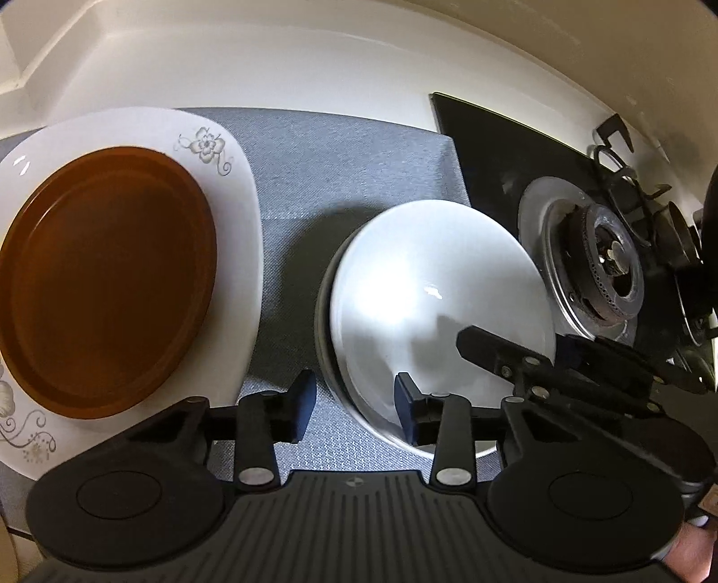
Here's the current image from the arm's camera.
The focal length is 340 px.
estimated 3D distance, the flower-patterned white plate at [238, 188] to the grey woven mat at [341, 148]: 91mm
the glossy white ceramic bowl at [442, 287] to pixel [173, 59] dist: 296mm
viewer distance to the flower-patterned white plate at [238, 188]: 157mm
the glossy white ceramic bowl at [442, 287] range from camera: 170mm
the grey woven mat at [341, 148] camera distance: 215mm
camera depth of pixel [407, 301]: 169mm
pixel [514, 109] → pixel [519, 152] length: 81mm
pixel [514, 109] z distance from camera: 313mm
